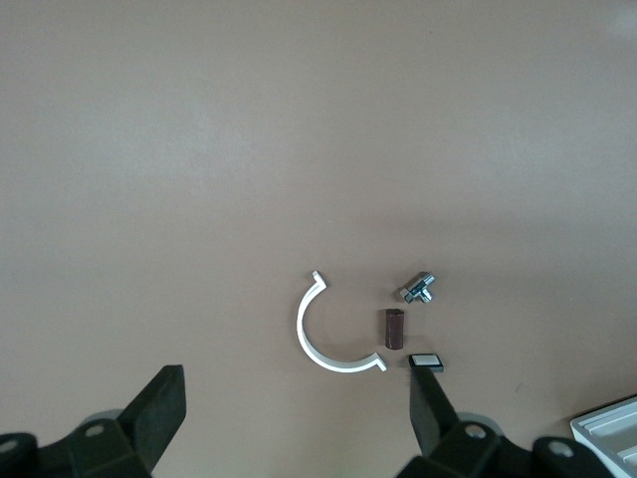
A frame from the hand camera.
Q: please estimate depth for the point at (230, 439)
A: 67.2 cm.
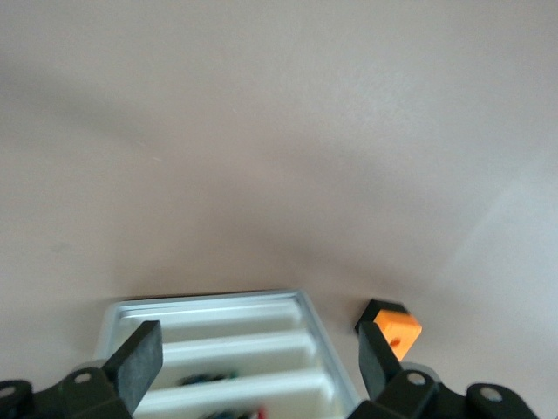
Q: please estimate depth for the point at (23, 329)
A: 47.6 cm.
